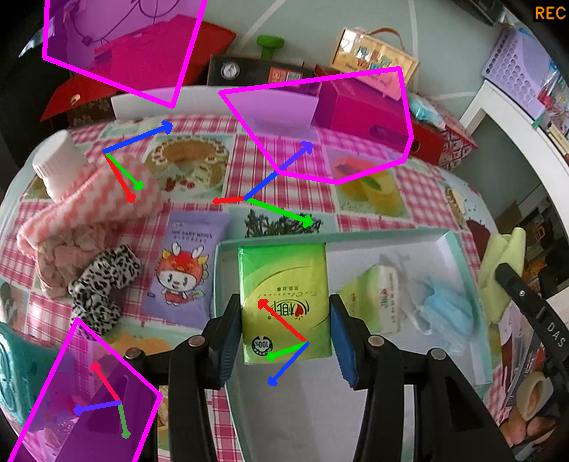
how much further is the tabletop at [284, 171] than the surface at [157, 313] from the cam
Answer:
About 10.1 centimeters.
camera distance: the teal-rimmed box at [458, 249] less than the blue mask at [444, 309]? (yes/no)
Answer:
No.
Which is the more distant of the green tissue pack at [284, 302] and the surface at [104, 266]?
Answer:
The surface at [104, 266].
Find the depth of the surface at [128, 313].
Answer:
About 14.3 centimeters.
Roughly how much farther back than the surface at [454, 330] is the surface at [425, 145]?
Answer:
About 24.1 centimeters.
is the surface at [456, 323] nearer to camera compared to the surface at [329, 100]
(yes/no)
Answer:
Yes.
